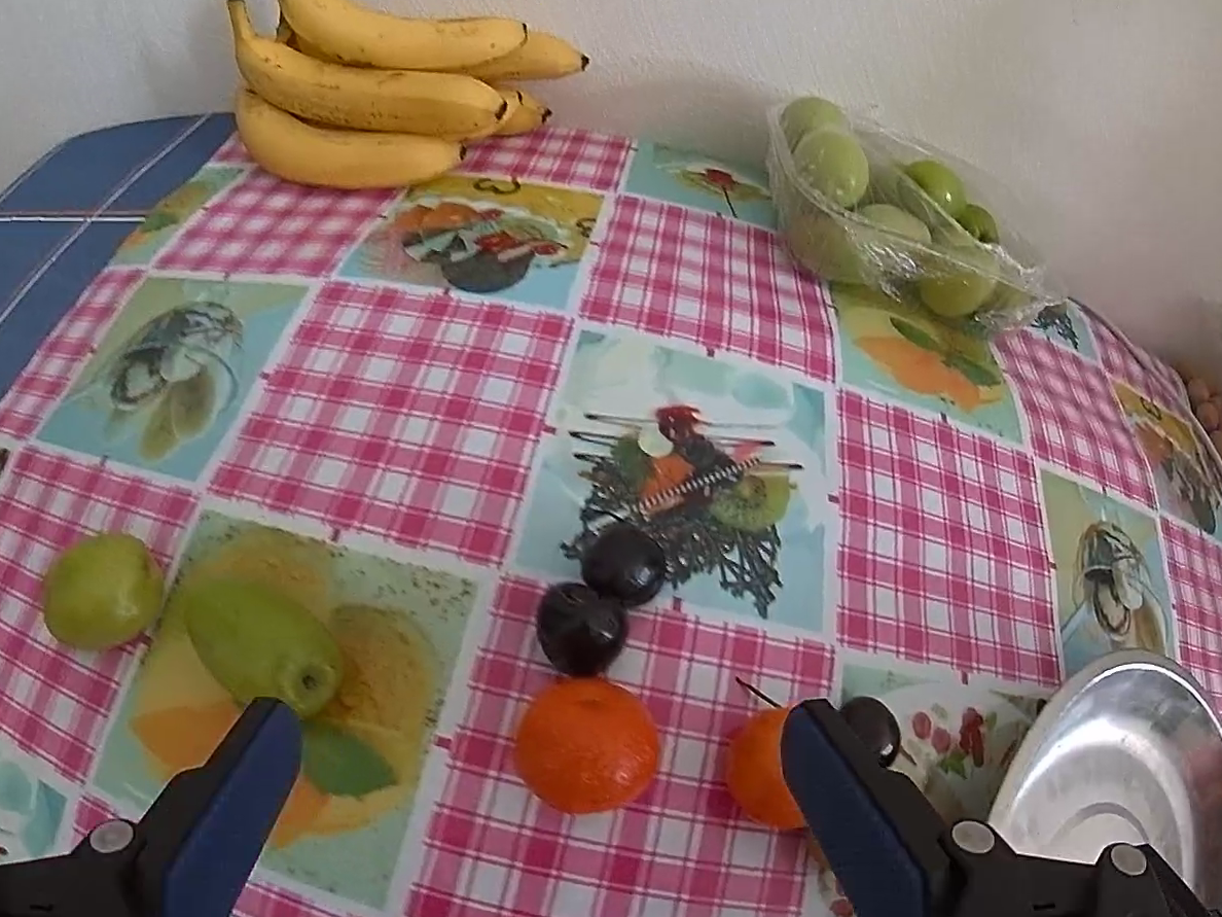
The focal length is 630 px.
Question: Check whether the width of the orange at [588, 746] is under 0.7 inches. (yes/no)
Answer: no

